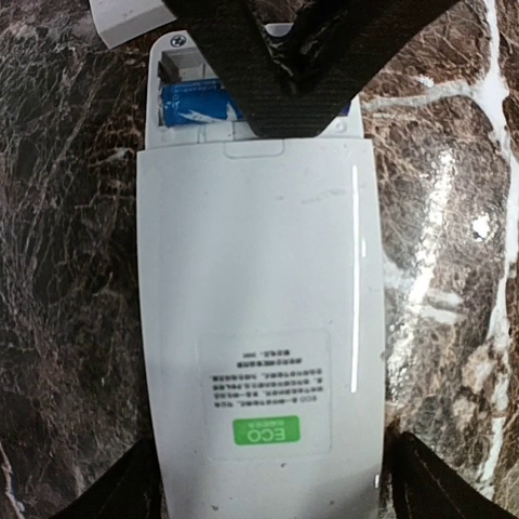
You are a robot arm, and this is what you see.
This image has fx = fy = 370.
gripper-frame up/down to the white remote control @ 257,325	43 millimeters up
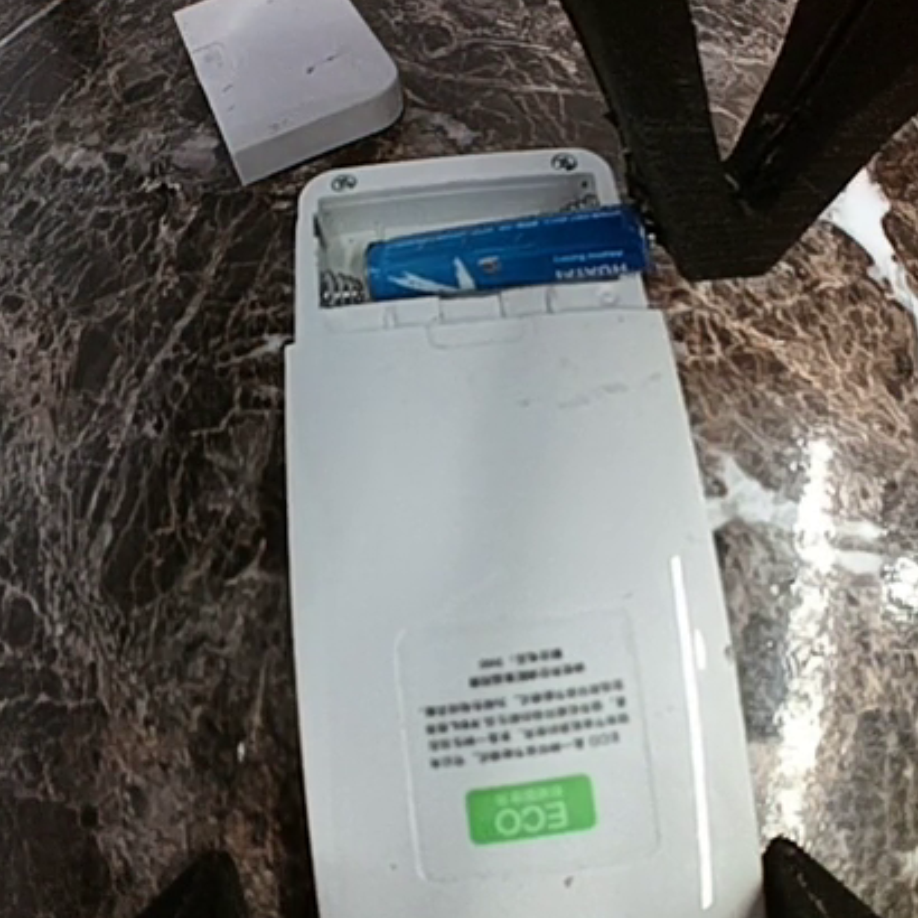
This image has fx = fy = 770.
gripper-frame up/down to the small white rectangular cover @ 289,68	107 millimeters up
